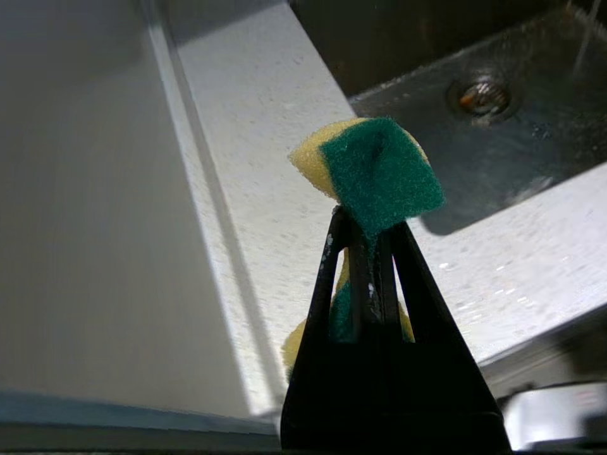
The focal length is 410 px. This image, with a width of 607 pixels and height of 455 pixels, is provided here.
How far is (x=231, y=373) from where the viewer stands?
10.10 inches

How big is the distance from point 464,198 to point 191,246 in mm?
414

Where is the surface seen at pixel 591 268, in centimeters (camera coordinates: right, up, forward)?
(20.6, -2.9, 28.0)

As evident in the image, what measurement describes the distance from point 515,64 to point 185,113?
550mm

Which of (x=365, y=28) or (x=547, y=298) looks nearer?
(x=547, y=298)

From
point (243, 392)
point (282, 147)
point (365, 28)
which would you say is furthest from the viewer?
point (365, 28)

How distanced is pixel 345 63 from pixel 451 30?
0.600 ft

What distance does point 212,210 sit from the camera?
0.331 meters

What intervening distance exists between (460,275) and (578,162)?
0.392 m

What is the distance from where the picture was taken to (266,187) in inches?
13.55

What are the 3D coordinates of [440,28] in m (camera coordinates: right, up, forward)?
(0.218, 0.317, 0.646)

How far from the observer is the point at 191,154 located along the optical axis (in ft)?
1.194

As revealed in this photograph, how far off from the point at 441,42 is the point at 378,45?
0.116 m

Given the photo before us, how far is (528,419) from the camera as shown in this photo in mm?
761

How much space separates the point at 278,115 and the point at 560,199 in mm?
248

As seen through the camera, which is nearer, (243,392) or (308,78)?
(243,392)

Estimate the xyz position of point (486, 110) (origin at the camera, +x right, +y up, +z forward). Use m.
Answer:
(0.284, 0.181, 0.624)

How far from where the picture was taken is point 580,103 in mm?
593

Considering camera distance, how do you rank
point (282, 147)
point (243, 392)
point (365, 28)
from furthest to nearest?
point (365, 28)
point (282, 147)
point (243, 392)

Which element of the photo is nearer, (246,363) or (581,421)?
(246,363)

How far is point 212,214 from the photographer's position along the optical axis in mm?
329

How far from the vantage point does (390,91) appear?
0.684 m

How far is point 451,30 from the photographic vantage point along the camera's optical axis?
0.654m
